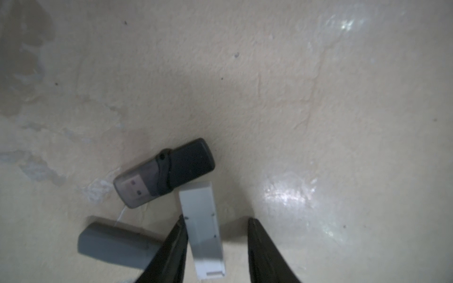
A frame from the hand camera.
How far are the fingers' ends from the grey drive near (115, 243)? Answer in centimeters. about 6.1 cm
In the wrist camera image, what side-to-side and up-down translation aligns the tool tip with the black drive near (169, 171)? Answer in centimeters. 2.5 cm to the left / 3.9 cm up
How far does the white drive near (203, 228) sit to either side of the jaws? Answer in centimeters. 0.9 cm to the left
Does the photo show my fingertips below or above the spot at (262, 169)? below
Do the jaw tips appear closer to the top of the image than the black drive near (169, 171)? no
